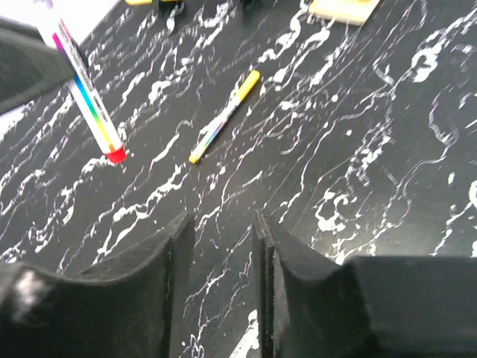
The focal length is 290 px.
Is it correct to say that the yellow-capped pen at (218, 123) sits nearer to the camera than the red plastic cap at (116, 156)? No
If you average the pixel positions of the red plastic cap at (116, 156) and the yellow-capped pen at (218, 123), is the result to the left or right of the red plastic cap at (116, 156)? Right
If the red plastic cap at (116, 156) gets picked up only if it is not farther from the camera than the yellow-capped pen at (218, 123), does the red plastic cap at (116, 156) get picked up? Yes
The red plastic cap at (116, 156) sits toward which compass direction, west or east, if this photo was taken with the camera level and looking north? West
